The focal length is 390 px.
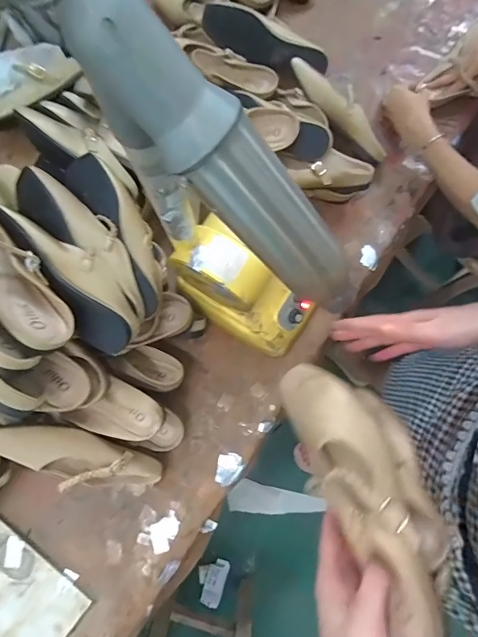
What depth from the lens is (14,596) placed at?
22.30 inches

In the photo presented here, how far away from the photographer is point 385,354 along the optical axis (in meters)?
0.48

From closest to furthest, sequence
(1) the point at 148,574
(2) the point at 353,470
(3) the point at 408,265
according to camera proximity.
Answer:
(2) the point at 353,470 < (1) the point at 148,574 < (3) the point at 408,265

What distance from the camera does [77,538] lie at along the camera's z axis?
0.59 metres

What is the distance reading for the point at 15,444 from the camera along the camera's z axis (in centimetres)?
47.3

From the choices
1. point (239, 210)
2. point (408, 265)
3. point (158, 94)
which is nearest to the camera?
point (158, 94)

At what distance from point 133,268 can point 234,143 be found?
0.30 meters

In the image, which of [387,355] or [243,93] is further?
[243,93]

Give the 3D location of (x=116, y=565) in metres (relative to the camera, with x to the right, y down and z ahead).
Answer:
(-0.175, 0.353, 0.564)

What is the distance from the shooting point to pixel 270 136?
60.8 centimetres

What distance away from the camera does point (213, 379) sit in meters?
0.64

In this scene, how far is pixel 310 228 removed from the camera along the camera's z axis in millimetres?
286

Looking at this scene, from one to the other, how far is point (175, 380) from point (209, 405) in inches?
3.68

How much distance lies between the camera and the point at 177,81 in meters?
0.20

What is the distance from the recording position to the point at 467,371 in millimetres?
538

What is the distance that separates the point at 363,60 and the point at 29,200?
0.67 meters

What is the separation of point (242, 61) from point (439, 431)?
25.57 inches

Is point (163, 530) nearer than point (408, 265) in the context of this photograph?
Yes

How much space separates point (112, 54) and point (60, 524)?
24.87 inches

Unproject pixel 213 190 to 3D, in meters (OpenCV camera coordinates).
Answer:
(-0.016, -0.080, 0.241)

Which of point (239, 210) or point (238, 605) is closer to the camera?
point (239, 210)

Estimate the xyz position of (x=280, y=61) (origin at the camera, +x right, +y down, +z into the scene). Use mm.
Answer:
(73, -444, 659)

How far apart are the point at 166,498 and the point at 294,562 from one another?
989 millimetres
